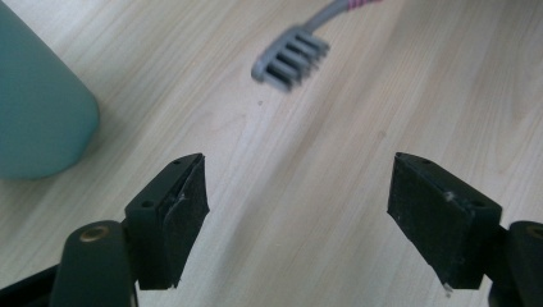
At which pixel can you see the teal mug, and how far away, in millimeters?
(39, 109), 129 millimeters

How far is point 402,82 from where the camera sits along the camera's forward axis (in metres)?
0.20

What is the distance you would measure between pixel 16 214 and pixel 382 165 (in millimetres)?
229

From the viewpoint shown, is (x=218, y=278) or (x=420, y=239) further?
(x=218, y=278)

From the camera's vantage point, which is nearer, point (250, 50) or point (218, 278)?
point (218, 278)

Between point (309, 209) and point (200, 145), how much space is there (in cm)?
8.1

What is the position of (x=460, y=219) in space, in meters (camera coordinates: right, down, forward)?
(0.046, 0.016, 0.068)

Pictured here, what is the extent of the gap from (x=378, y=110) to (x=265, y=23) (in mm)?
104

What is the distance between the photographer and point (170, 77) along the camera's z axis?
192mm

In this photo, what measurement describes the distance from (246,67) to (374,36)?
0.328ft

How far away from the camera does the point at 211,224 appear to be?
0.555ft

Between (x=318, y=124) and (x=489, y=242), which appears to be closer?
(x=489, y=242)

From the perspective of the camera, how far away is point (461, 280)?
2.83 inches

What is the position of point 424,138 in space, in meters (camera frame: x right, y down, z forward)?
(0.105, -0.010, 0.190)

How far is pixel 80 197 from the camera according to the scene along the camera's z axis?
0.556ft

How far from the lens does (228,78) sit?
0.637 ft

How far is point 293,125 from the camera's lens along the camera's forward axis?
18.8 centimetres

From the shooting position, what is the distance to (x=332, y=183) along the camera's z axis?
17.9 cm
